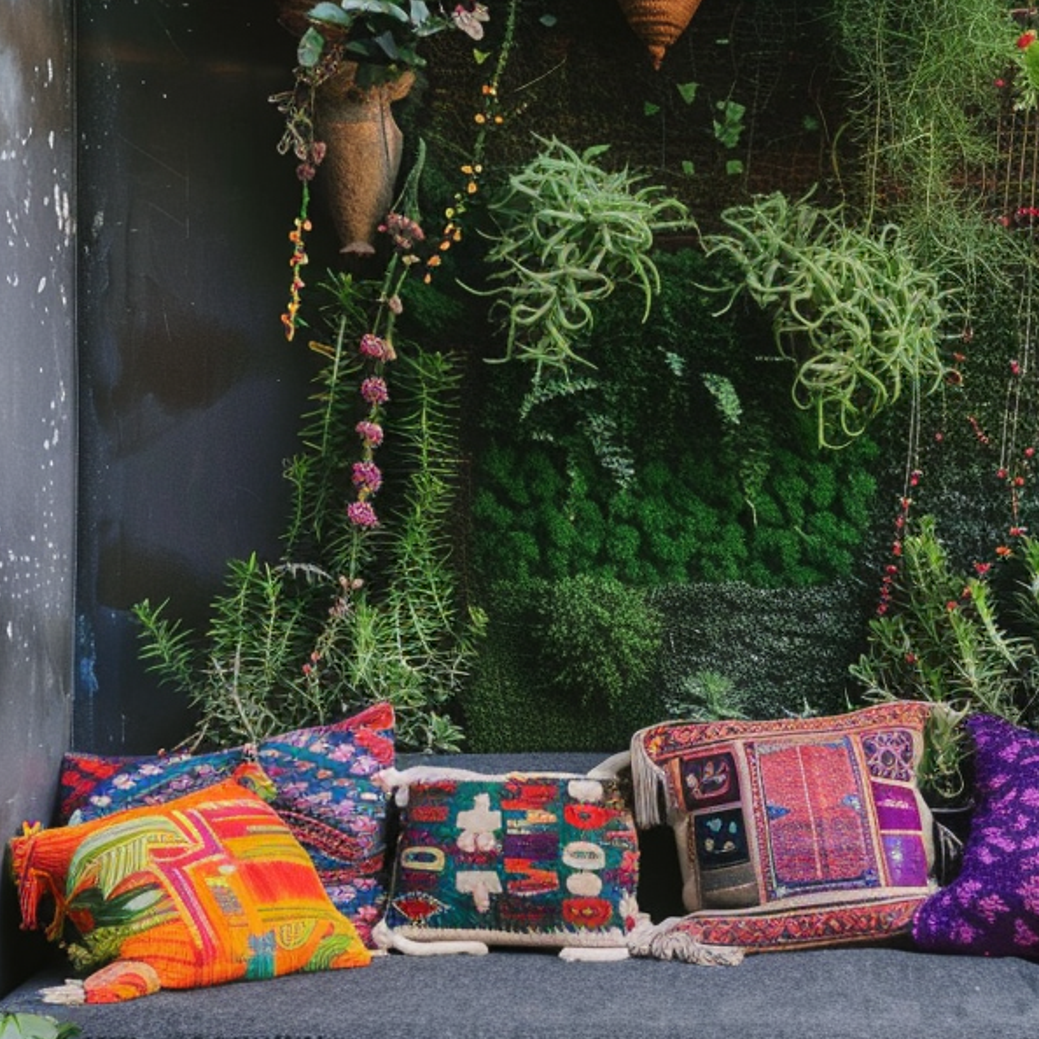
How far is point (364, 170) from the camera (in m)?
3.02
